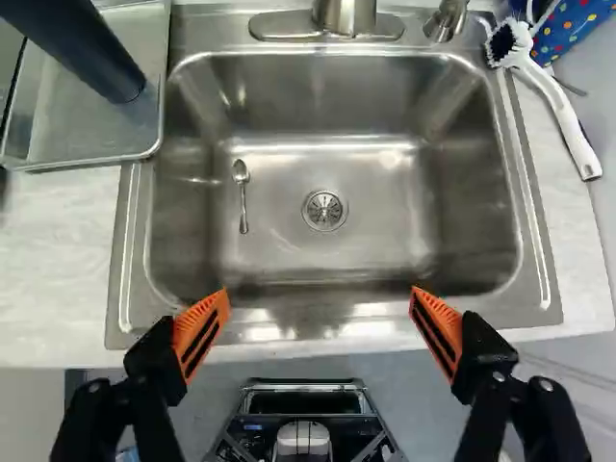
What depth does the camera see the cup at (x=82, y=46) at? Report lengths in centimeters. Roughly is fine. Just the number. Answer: 26
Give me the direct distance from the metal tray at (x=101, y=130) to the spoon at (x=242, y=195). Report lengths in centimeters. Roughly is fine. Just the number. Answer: 26
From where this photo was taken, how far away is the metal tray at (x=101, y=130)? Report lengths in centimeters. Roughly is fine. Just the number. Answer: 34
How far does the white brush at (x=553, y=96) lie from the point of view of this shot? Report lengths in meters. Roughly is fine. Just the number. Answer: 0.36
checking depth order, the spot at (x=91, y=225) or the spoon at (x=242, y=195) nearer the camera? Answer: spot at (x=91, y=225)
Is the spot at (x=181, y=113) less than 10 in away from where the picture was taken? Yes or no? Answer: No.
